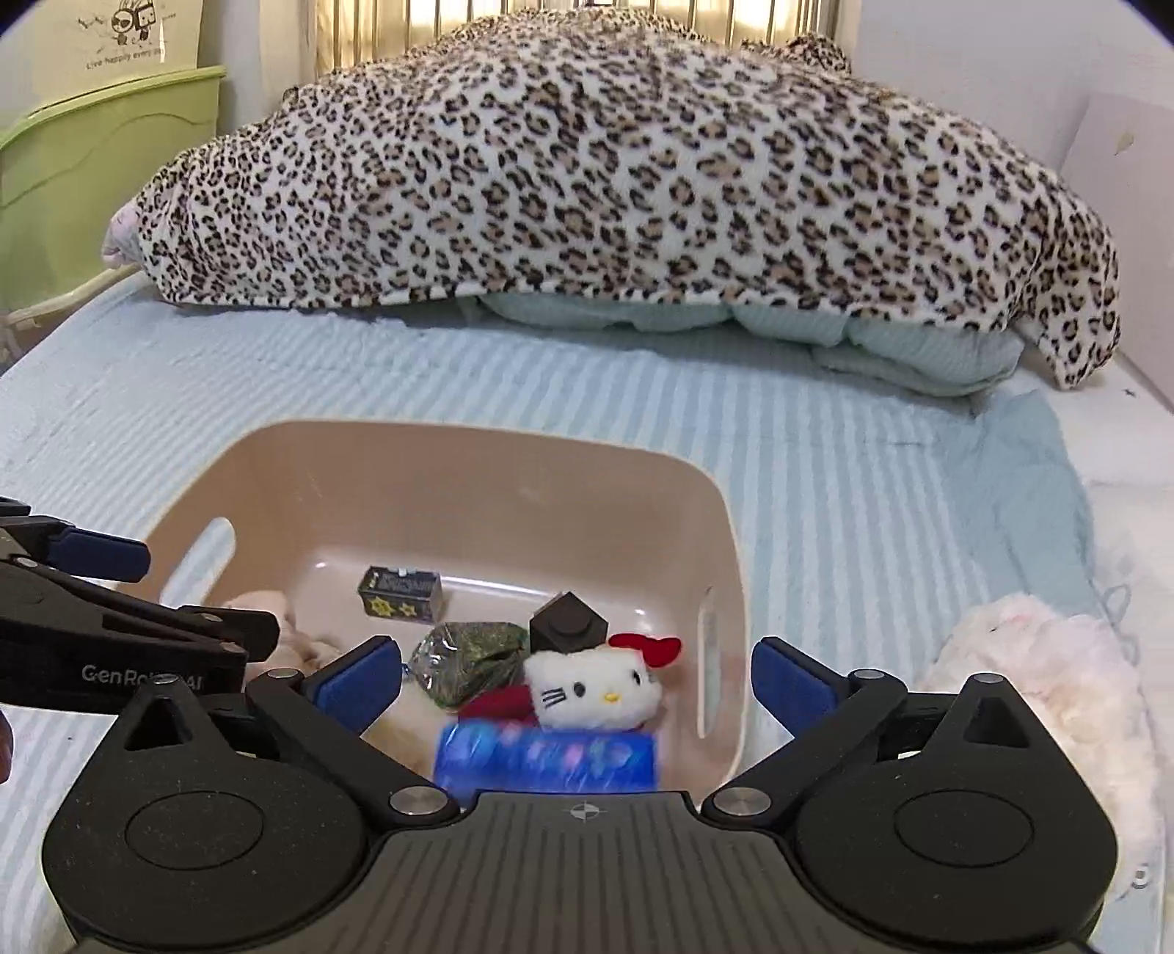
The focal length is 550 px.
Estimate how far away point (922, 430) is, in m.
0.509
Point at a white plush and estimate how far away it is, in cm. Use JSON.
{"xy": [605, 687], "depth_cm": 26.2}
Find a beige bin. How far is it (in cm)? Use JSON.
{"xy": [519, 518], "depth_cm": 32.9}
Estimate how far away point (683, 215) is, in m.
0.479
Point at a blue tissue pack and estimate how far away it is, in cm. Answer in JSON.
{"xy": [478, 756], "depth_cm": 20.8}
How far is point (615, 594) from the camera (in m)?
0.346
